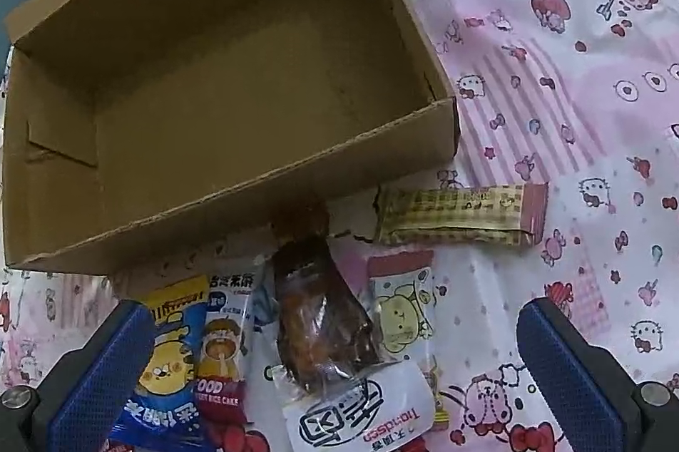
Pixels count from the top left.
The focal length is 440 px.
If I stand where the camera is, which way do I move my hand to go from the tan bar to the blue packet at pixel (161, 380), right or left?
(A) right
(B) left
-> B
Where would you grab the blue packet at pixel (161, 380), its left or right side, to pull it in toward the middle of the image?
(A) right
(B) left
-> A
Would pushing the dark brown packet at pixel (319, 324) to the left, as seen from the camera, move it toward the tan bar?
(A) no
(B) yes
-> A
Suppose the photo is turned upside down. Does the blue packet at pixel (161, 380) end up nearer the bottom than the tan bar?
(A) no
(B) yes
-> A
